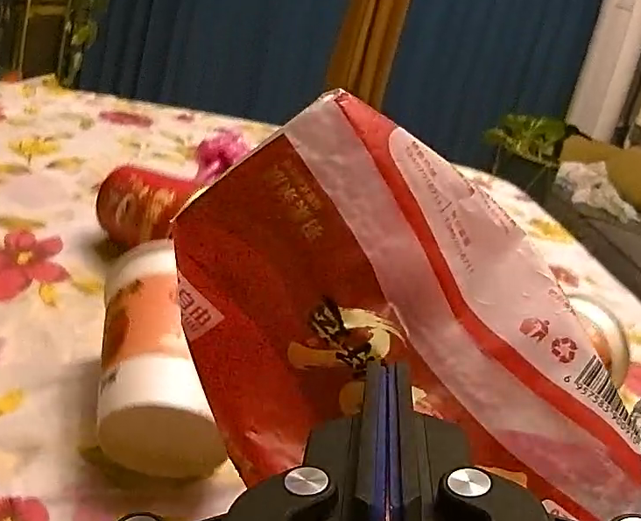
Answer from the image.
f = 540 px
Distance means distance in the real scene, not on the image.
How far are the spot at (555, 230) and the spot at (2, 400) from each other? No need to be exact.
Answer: 2 feet
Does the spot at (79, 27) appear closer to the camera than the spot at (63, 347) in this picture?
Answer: no
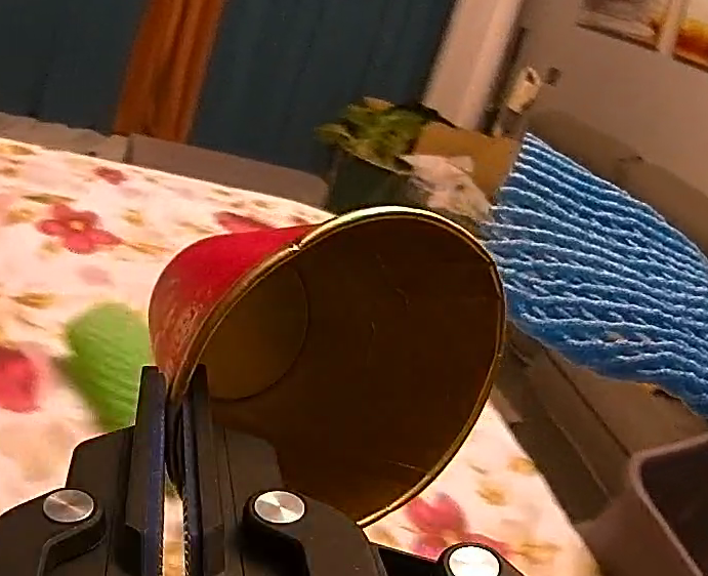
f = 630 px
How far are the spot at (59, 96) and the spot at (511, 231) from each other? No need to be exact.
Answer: 10 feet
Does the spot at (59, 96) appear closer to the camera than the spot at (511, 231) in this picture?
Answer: no
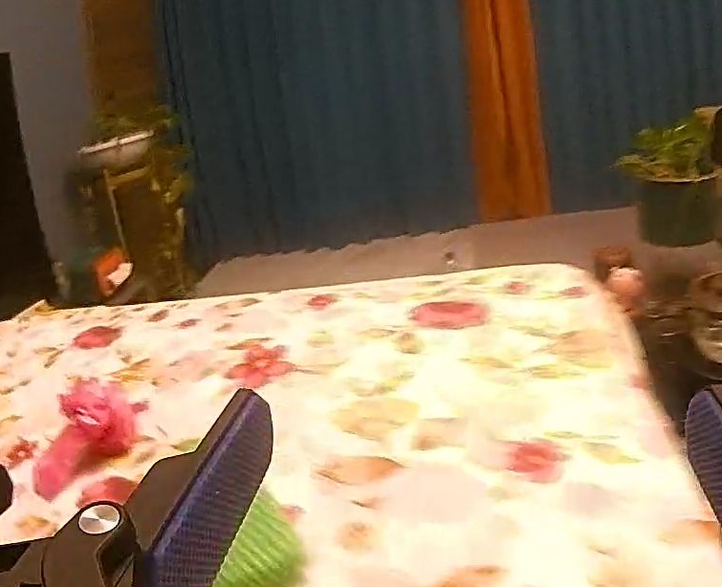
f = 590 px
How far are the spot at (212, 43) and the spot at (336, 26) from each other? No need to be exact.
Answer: 2 feet
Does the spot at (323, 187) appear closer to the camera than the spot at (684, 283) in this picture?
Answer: no
